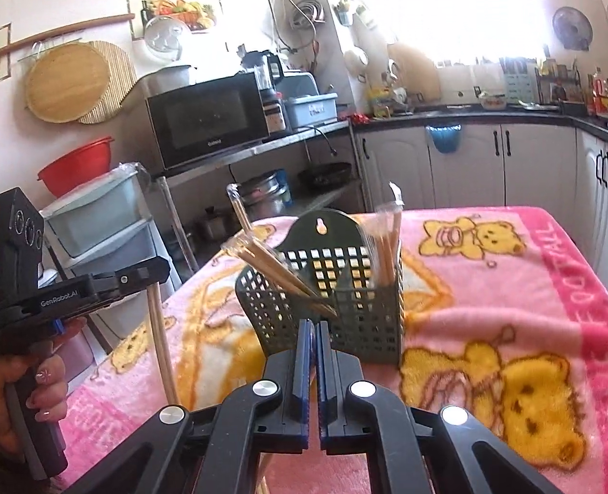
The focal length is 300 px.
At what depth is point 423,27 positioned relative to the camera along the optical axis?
1566 millimetres

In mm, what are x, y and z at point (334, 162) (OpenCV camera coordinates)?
(192, -537, 1837)

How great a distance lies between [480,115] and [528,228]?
3.302ft

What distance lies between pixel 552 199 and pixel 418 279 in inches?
50.76

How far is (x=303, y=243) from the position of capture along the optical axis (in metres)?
0.354

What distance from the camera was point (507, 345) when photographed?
265 mm

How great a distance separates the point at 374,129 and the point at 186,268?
1.237 metres

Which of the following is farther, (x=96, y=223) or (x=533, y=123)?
(x=533, y=123)

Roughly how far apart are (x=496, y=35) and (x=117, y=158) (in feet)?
7.552

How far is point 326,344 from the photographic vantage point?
0.343ft

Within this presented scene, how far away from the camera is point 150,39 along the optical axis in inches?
39.26

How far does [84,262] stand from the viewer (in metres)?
0.688

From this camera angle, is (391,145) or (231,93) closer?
(231,93)

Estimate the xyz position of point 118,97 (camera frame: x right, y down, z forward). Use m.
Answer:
(-0.780, -0.630, 0.946)

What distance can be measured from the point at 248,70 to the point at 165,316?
1.119m

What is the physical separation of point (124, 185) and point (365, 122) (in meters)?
1.307

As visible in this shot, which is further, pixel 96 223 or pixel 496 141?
pixel 496 141

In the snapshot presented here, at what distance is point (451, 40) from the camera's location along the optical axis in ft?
4.903

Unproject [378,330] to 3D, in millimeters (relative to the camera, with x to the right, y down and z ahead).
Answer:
(76, 85, 288)

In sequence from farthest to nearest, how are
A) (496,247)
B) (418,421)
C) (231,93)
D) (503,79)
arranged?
1. (503,79)
2. (231,93)
3. (496,247)
4. (418,421)

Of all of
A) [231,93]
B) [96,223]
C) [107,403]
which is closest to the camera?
[107,403]

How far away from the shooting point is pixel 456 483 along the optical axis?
0.143 feet

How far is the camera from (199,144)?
0.900m
